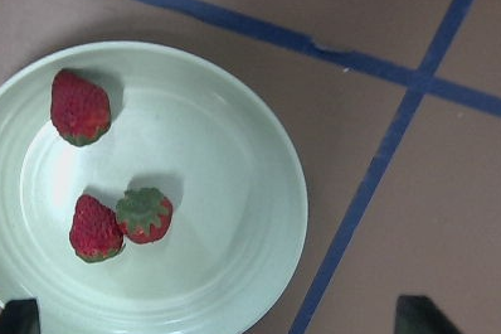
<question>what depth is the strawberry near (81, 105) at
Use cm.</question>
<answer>29.8 centimeters</answer>
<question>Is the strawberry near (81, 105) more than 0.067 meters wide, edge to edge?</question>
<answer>no</answer>
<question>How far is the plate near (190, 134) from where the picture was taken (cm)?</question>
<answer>32.5 centimeters</answer>
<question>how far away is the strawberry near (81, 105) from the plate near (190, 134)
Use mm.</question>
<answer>64 millimeters</answer>
